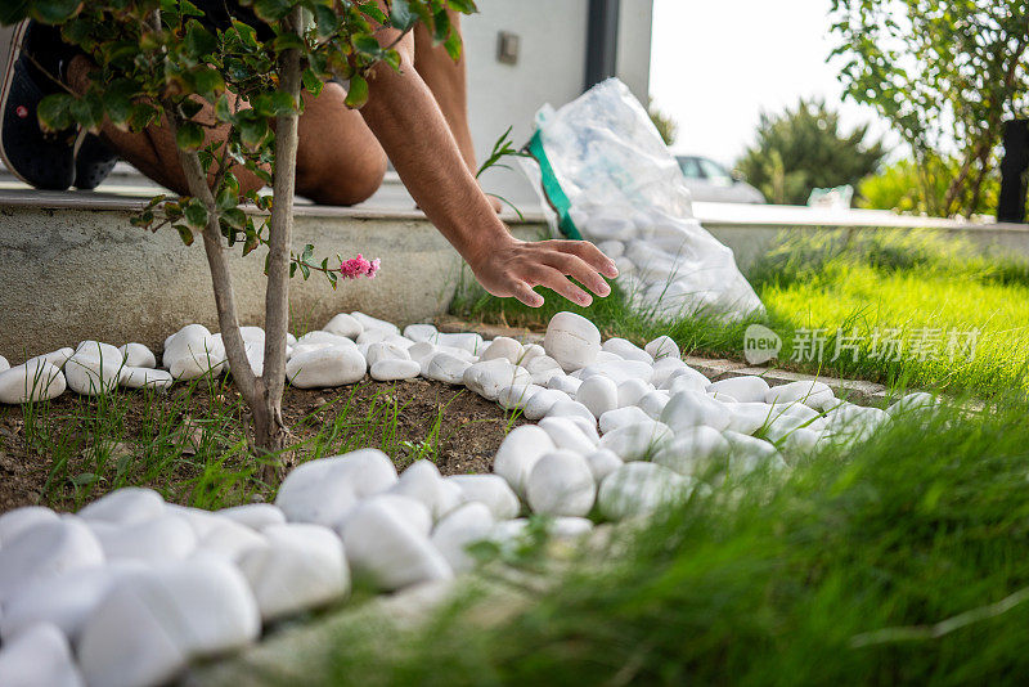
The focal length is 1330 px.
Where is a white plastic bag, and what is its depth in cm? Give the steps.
Location: (632, 205)
Edge pixels: (549, 107), (729, 318)
Size in the image = √((729 - 549)² + (318 - 107)²) = 277 px
Actual size ≈ 49.1 cm
Depth = focal length · actual size / size in the image = 1330 · 49.1 / 277 = 235.8 cm
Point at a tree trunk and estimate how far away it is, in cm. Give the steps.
Location: (281, 263)
Edge pixels: (269, 452), (296, 12)
Size in the image = √((296 - 269)² + (452 - 12)²) = 441 px
Actual size ≈ 45.5 cm
Depth = focal length · actual size / size in the image = 1330 · 45.5 / 441 = 137.2 cm
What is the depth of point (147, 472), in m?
1.430
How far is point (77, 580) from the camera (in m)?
1.024
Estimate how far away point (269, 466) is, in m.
1.390
